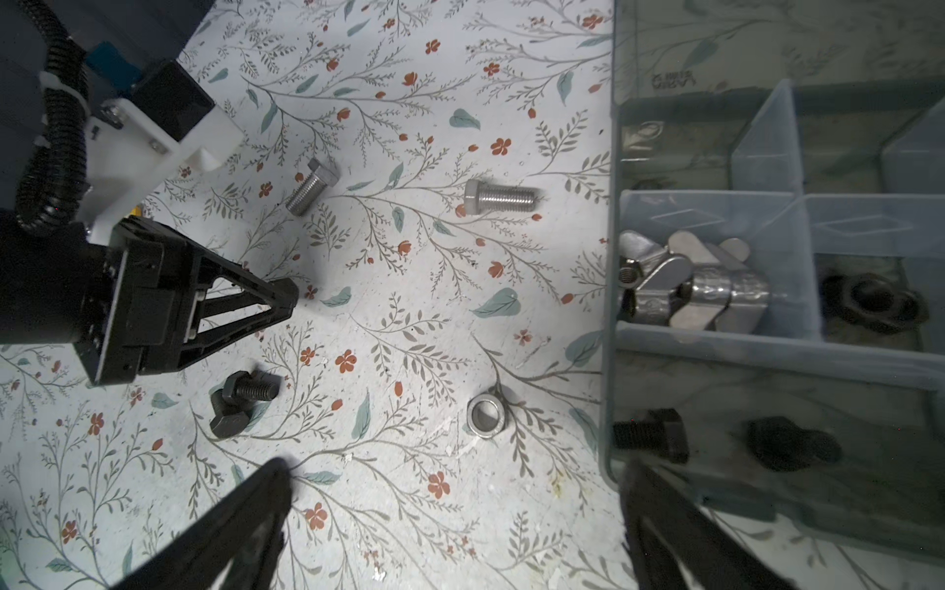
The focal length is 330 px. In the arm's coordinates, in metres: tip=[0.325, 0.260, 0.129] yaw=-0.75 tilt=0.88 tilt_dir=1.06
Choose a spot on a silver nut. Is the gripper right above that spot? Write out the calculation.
Silver nut: pixel (486, 416)
Spot straight below the gripper: (504, 449)
Gap right in the image ≈ -0.010 m
Gap up in the image ≈ 0.018 m
Image right, in the arm's axes = (cos(yaw), sin(yaw)) = (cos(-0.75), sin(-0.75)) = (0.732, -0.682)
Image up, in the arm's axes = (-sin(yaw), cos(yaw)) = (0.682, 0.732)
Move = gap right × image right + gap up × image up = -0.010 × (0.732, -0.682) + 0.018 × (0.682, 0.732) = (0.005, 0.020) m
Goal = tip + move = (0.325, 0.260) + (0.005, 0.020) = (0.330, 0.280) m
Distance to move = √(0.005² + 0.020²) = 0.021 m
Lined up (within 0.02 m)? 0.021 ≥ 0.02, so no
